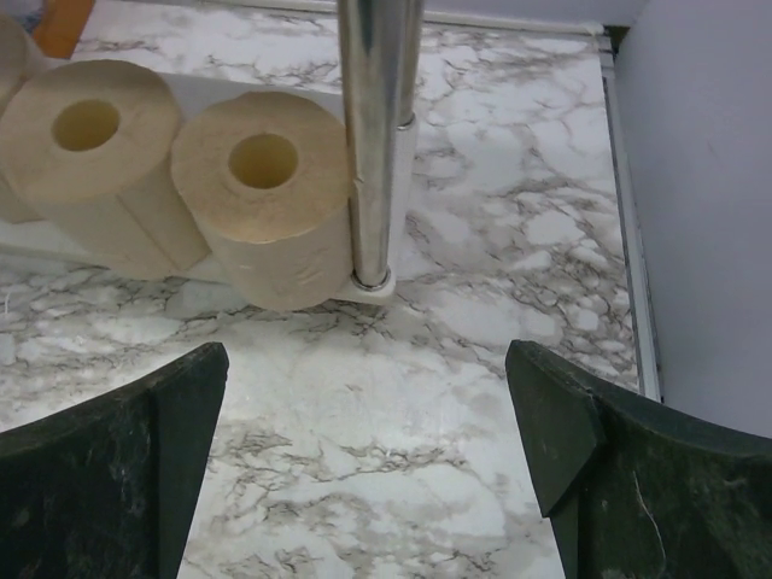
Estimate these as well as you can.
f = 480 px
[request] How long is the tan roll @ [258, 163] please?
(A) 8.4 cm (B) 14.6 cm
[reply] B
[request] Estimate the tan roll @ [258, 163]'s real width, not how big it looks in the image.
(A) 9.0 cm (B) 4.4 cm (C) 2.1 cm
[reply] A
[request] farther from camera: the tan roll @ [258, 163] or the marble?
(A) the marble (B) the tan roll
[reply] A
